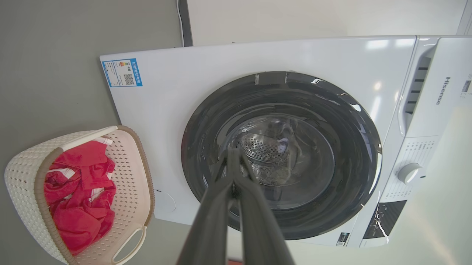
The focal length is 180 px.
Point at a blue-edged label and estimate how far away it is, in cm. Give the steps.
Location: (122, 70)
Endpoints: (120, 59), (123, 86)
Size in the image = sqrt((123 - 120)^2 + (86 - 59)^2) = 27 px
True size ≈ 6.2 cm
Depth = focal length * true size / size in the image = 180 * 6.2 / 27 = 41.3 cm
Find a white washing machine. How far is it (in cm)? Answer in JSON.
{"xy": [332, 106], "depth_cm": 38.5}
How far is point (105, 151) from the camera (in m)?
0.44
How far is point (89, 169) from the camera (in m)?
0.40
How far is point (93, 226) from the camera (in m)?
0.39
